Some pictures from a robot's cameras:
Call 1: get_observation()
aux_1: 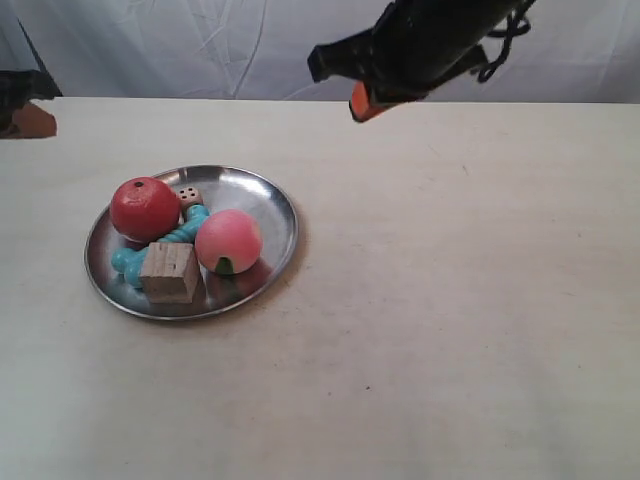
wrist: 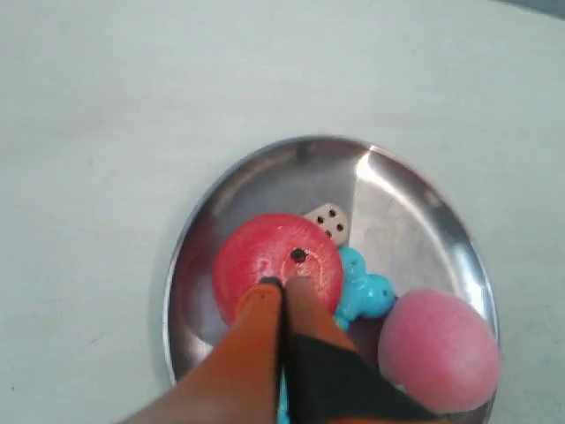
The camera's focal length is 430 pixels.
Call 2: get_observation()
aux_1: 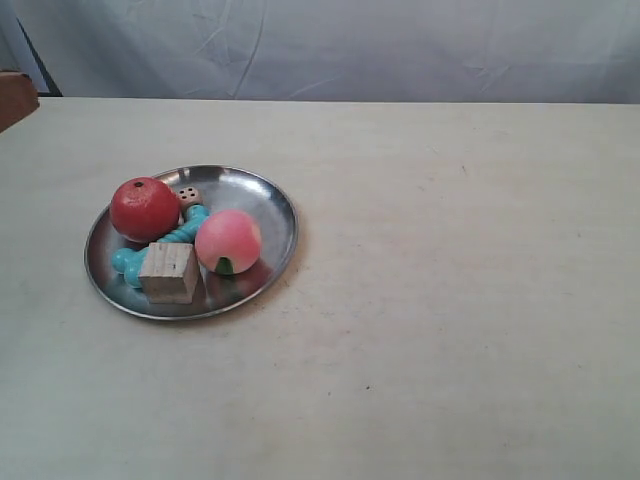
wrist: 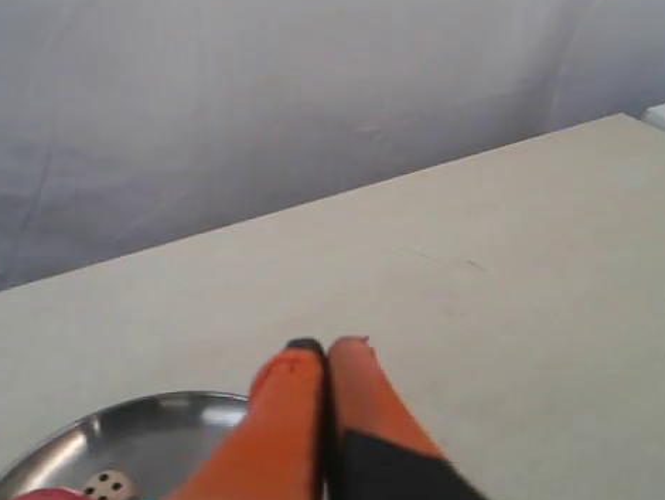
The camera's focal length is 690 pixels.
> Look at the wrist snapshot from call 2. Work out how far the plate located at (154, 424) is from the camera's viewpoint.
49.5 cm
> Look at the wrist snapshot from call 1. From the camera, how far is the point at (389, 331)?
30.2 cm
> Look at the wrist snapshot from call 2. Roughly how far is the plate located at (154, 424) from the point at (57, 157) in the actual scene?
32.2 cm
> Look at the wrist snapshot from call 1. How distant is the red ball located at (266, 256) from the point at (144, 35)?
20.2 cm
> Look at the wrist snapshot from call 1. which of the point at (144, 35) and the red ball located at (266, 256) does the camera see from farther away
the point at (144, 35)
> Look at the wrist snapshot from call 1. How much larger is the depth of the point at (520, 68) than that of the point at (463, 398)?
21.6 cm
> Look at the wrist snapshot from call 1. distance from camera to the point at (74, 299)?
26.8 cm
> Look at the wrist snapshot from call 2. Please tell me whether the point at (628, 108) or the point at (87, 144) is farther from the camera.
the point at (628, 108)
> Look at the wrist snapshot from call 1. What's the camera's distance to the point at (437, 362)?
27.3 cm
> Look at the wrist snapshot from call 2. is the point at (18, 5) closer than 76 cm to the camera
yes
